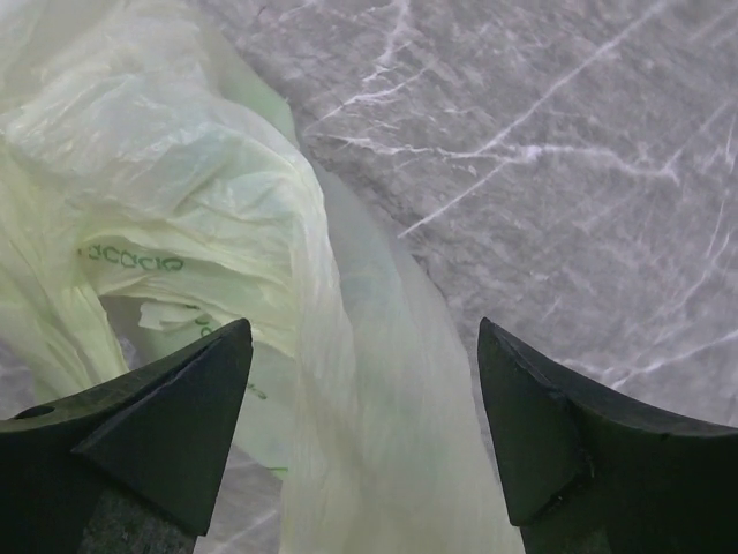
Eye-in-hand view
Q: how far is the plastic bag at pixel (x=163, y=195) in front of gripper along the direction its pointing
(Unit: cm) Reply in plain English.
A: In the pointing direction, the distance still to close between the jaws and the plastic bag at pixel (x=163, y=195) is 4.7 cm.
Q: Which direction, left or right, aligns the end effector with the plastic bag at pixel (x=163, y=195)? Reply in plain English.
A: In the photo, the plastic bag at pixel (x=163, y=195) is found to the left of the gripper.
